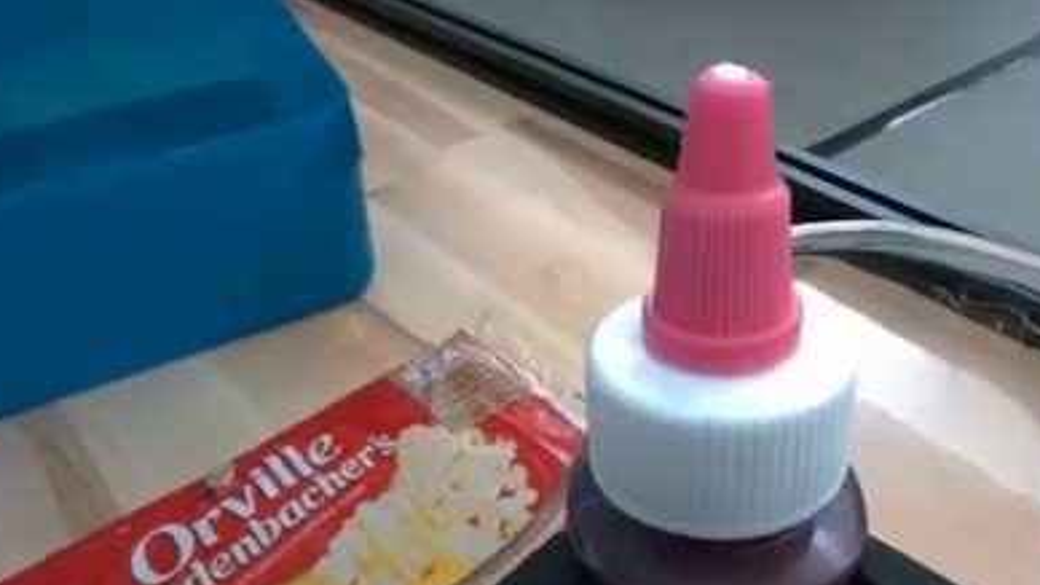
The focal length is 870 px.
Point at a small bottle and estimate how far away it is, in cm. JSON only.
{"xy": [714, 489], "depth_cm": 8.1}
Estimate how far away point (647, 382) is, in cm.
8.0
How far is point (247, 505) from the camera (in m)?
0.202
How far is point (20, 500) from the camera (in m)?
0.239
